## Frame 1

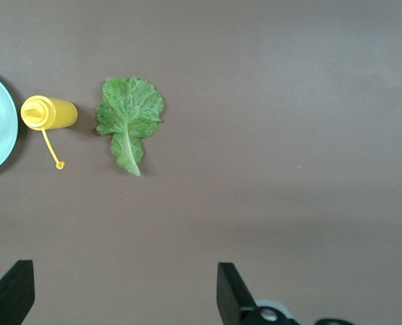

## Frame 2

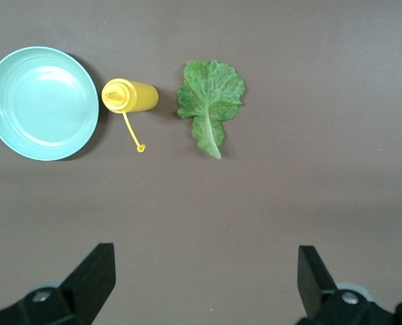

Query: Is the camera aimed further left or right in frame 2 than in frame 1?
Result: left
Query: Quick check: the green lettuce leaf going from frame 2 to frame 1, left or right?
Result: left
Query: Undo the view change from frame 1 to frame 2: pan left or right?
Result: right
